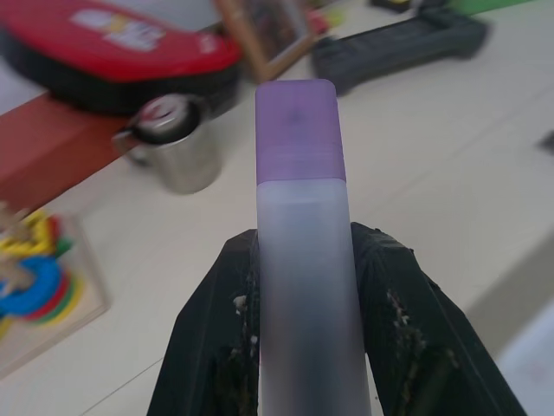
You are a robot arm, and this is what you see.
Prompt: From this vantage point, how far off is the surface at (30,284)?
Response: 281 millimeters.

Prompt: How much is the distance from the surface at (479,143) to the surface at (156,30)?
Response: 389 millimeters.

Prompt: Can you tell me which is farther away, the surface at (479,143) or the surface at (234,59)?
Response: The surface at (234,59).

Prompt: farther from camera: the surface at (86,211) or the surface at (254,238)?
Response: The surface at (86,211).

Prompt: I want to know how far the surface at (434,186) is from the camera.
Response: 316 millimeters.

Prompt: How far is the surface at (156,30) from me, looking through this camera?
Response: 411 millimeters.

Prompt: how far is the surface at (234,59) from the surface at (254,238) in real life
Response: 382 millimeters.

